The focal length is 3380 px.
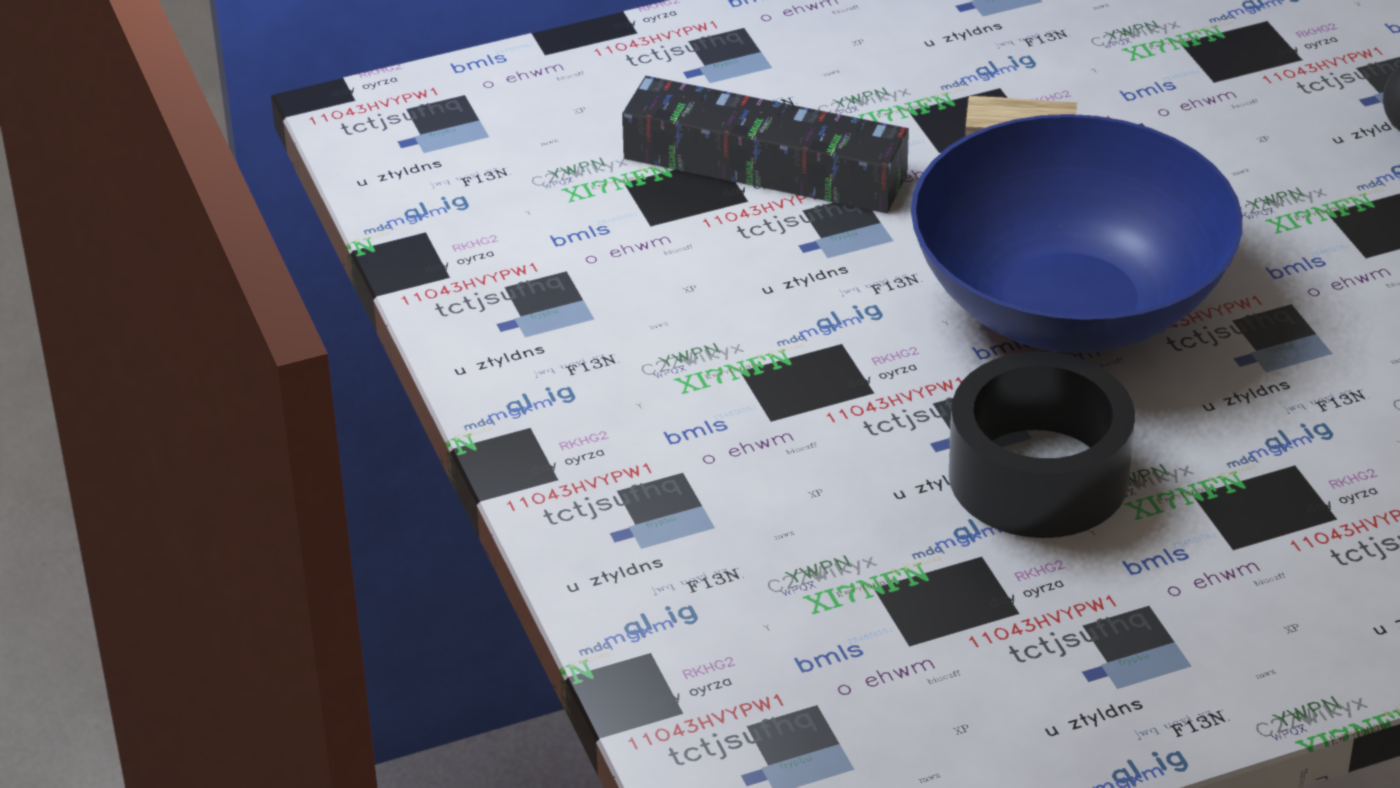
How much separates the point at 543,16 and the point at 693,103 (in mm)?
267

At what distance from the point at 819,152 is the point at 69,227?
0.46 metres

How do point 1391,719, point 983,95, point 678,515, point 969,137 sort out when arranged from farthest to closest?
1. point 983,95
2. point 969,137
3. point 678,515
4. point 1391,719

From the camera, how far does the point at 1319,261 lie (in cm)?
201.7

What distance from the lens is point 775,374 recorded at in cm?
194.7

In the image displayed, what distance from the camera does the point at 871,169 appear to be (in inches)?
80.24

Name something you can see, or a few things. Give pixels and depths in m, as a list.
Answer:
- box (766, 143): 2.053 m

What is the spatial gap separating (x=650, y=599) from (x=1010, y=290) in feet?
1.07

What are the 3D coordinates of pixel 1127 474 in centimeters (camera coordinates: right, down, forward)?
(23.4, 4.4, 185.3)

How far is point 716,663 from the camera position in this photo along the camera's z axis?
69.85 inches

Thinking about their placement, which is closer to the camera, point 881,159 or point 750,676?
point 750,676

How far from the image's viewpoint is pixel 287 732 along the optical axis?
5.071 ft

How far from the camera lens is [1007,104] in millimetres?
2071

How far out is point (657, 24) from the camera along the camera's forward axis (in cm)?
221.0

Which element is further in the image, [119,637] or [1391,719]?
[119,637]

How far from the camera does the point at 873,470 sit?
1884 mm

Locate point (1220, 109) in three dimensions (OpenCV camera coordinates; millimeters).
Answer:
(328, -179, 2132)

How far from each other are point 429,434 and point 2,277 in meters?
1.35
